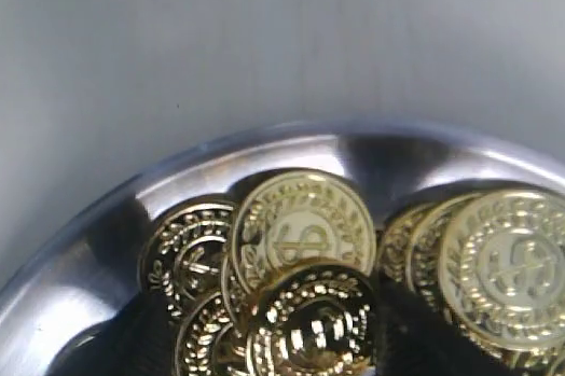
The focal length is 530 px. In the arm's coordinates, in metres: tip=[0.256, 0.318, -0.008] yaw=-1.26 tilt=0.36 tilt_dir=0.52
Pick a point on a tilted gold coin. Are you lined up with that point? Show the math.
Tilted gold coin: pixel (311, 333)
Where the gripper would land: (270, 328)
Gap right in the image ≈ 0.009 m
Gap up in the image ≈ 0.000 m
Image right, in the arm's axes = (cos(yaw), sin(yaw)) = (cos(-1.26), sin(-1.26)) = (0.306, -0.952)
Image up, in the arm's axes = (-sin(yaw), cos(yaw)) = (0.952, 0.306)
Move = gap right × image right + gap up × image up = 0.009 × (0.306, -0.952) + 0.000 × (0.952, 0.306) = (0.003, -0.009) m
Target = tip + move = (0.256, 0.318) + (0.003, -0.009) = (0.259, 0.309) m
Distance to move = √(0.003² + (-0.009)²) = 0.009 m
Lined up (within 0.02 m)? 0.009 < 0.02, so yes
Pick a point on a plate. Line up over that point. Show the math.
Plate: pixel (61, 287)
Where the gripper would land: (270, 328)
Gap right in the image ≈ -0.049 m
Gap up in the image ≈ 0.006 m
Image right, in the arm's axes = (cos(yaw), sin(yaw)) = (cos(-1.26), sin(-1.26)) = (0.306, -0.952)
Image up, in the arm's axes = (-sin(yaw), cos(yaw)) = (0.952, 0.306)
Move = gap right × image right + gap up × image up = -0.049 × (0.306, -0.952) + 0.006 × (0.952, 0.306) = (-0.009, 0.048) m
Target = tip + move = (0.256, 0.318) + (-0.009, 0.048) = (0.247, 0.366) m
Distance to move = √((-0.009)² + 0.048²) = 0.049 m
Lined up before moving (within 0.02 m)? 0.049 ≥ 0.02, so no
